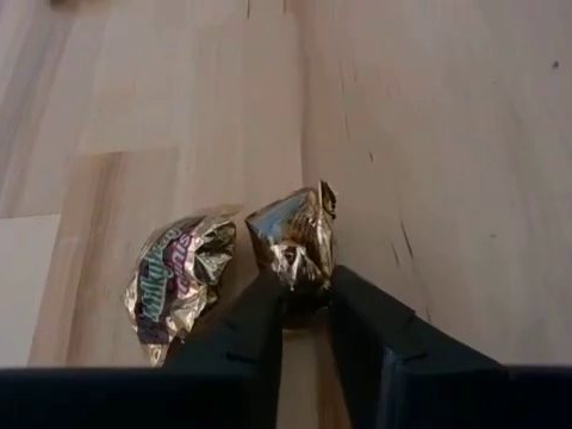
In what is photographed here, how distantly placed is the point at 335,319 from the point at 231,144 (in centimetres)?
8.1

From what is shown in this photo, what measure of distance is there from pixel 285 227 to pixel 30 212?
0.109 metres

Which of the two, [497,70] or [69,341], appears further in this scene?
[497,70]

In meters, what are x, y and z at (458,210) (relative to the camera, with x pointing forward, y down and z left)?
(0.125, -0.001, -0.054)

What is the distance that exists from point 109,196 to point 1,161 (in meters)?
0.058

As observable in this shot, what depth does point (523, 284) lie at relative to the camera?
114 millimetres

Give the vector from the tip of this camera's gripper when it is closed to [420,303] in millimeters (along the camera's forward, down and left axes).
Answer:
(5, 6, -35)

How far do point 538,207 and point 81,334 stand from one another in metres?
0.150

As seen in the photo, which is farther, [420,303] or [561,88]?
[561,88]

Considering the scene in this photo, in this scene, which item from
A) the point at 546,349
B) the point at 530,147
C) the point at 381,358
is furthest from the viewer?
the point at 530,147

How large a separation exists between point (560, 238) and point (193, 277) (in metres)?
0.108

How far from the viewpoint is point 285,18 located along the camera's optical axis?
0.171 meters

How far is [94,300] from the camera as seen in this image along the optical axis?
12.6cm

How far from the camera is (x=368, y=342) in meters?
0.071

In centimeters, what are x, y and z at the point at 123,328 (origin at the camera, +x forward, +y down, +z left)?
(12.1, 3.7, 5.3)

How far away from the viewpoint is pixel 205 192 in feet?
0.456

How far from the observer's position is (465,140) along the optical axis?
0.135m

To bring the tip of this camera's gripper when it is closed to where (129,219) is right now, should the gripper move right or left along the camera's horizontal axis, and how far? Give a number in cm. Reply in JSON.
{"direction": "left", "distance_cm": 6.1}

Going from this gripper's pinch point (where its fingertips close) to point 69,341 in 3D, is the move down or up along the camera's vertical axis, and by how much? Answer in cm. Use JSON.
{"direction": "down", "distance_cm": 2.2}

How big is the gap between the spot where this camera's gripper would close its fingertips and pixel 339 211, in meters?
0.032

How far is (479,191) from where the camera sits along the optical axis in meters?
0.127

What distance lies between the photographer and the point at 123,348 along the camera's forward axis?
118 mm

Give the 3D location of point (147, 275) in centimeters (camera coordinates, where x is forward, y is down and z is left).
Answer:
(10.9, 1.8, 4.0)

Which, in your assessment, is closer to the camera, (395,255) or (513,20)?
(395,255)

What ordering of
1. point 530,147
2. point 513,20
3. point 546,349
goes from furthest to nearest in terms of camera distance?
1. point 513,20
2. point 530,147
3. point 546,349

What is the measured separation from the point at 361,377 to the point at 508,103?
0.114m

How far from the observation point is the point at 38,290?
0.426 ft
